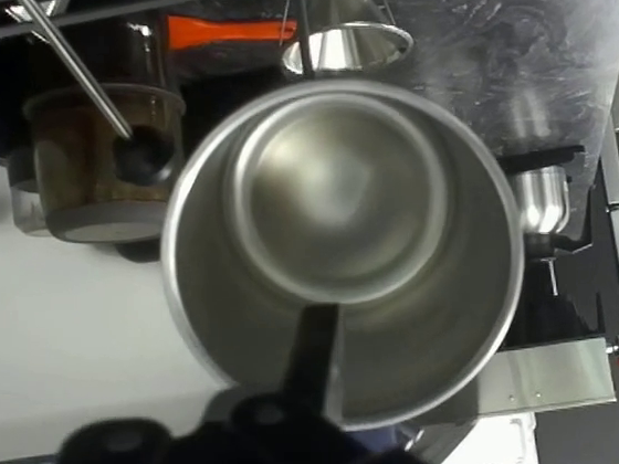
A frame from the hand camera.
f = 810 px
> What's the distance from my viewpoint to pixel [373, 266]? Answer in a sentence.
Relative to the camera, pixel [373, 266] sits at a depth of 263 mm.
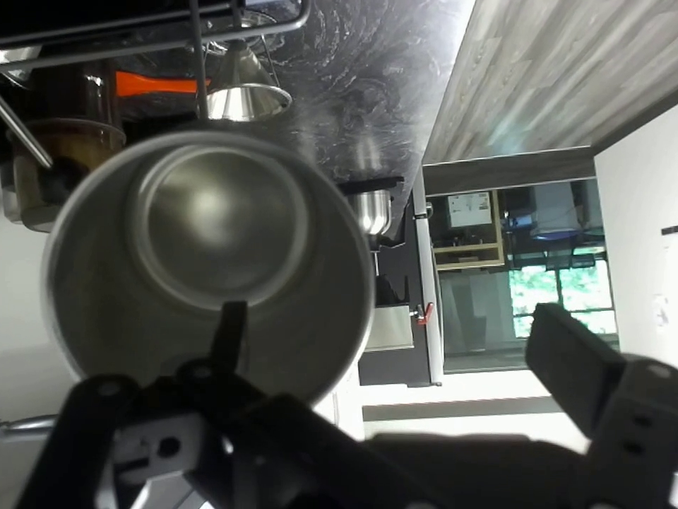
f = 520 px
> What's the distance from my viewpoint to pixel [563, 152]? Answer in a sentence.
Relative to the camera, pixel [563, 152] sits at a depth of 5139 mm.
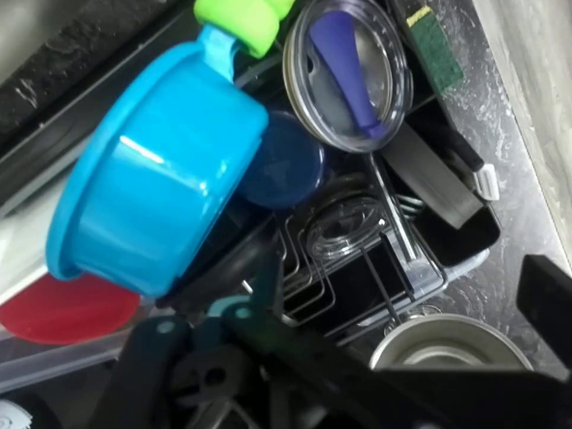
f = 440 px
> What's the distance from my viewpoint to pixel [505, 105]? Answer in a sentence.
Relative to the camera, pixel [505, 105] sits at a depth of 457 mm.
